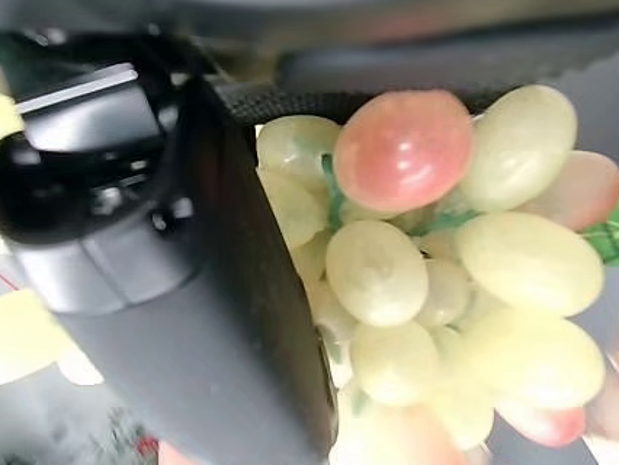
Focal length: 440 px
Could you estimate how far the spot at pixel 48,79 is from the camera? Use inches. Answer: In this image, the depth of the spot at pixel 48,79 is roughly 1.9 inches.
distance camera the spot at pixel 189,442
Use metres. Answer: The spot at pixel 189,442 appears at a camera distance of 0.075 metres.
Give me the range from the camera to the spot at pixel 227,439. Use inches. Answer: The spot at pixel 227,439 appears at a camera distance of 3.0 inches.
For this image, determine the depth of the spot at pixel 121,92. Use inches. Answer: The camera sees the spot at pixel 121,92 at a depth of 2.0 inches.
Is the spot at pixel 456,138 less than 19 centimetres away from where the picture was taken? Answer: Yep
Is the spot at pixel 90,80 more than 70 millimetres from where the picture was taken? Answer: Nope
